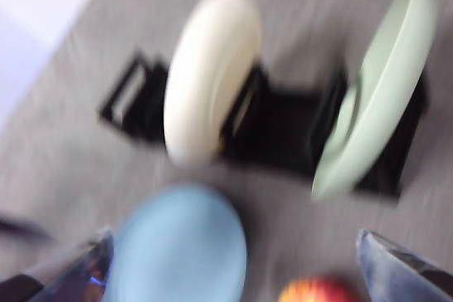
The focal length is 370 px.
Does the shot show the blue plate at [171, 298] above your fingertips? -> no
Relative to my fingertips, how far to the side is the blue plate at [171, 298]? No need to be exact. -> 7 cm to the left
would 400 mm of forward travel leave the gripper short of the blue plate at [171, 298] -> no
